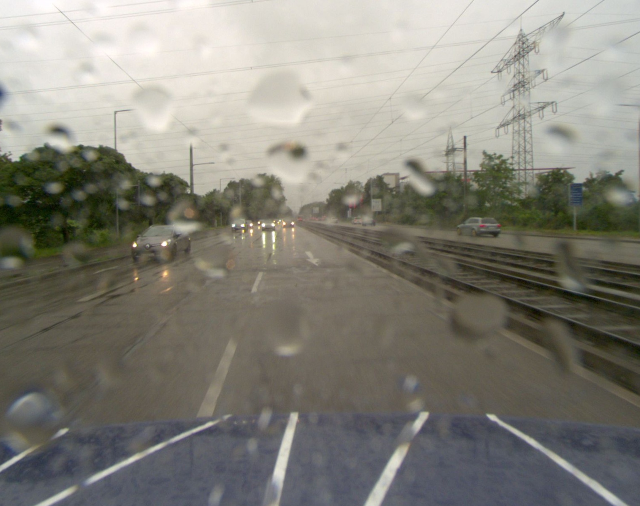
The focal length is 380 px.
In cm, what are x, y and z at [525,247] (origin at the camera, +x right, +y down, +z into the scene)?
(1045, -38, 2053)

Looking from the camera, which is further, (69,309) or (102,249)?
(102,249)

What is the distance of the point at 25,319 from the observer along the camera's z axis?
22.4 ft

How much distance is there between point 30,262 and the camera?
1484 cm

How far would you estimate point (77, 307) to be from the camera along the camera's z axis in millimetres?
7575

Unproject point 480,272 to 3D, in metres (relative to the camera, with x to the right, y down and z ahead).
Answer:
(4.80, 0.55, 12.11)

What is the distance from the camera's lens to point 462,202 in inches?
2074

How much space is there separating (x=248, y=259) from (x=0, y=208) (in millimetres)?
12975

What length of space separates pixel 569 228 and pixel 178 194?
33148mm

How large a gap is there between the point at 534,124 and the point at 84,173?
68253mm

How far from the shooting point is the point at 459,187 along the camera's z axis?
5419cm

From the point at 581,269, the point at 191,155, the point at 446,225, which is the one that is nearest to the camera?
the point at 581,269

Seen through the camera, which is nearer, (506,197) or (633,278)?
(633,278)

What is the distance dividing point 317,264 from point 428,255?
5.27 meters

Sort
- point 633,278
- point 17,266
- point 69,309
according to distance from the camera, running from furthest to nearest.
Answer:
point 17,266
point 633,278
point 69,309

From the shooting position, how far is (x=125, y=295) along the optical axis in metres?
8.77

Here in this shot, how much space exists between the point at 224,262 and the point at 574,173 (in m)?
30.0

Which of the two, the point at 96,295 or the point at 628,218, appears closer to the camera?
the point at 96,295

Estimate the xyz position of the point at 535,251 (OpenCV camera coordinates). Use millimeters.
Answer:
(9716, -153, 18298)

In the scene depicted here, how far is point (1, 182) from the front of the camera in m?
18.9

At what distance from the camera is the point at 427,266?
1406cm

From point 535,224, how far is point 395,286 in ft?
114

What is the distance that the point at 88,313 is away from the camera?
7.11 meters
